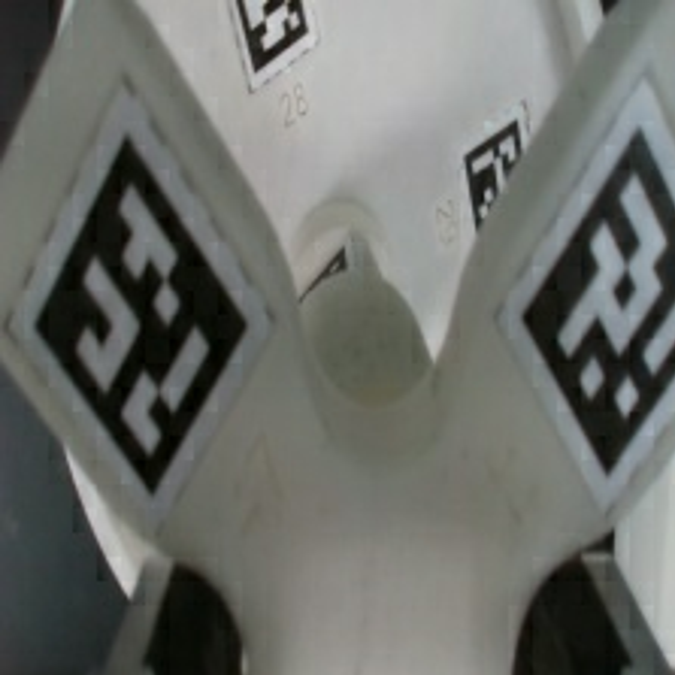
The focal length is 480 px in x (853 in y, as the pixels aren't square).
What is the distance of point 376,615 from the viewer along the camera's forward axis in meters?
0.07

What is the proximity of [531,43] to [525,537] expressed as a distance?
0.13 metres

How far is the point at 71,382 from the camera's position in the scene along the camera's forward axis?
0.198 feet

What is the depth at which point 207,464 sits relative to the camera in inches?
2.55

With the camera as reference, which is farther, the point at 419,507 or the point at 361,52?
the point at 361,52

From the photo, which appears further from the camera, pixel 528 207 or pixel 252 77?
pixel 252 77

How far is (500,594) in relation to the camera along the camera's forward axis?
0.07 meters

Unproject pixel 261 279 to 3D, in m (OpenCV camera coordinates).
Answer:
(-0.010, -0.004, 0.061)

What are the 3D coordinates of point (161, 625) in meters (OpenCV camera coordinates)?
(-0.024, 0.022, 0.066)

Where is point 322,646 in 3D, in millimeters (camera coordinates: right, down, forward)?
(-2, 26, 73)

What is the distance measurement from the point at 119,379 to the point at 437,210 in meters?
0.14

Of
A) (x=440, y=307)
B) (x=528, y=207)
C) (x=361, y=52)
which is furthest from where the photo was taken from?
(x=440, y=307)

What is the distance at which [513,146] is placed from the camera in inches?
6.81

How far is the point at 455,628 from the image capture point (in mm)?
73

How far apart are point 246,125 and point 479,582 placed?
0.13 meters

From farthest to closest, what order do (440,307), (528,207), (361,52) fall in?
(440,307)
(361,52)
(528,207)

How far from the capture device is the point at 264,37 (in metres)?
0.16

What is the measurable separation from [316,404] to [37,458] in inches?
6.75

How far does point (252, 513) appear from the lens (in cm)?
6.7

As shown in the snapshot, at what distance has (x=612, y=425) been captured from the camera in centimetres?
6.4

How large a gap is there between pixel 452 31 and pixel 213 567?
135 mm
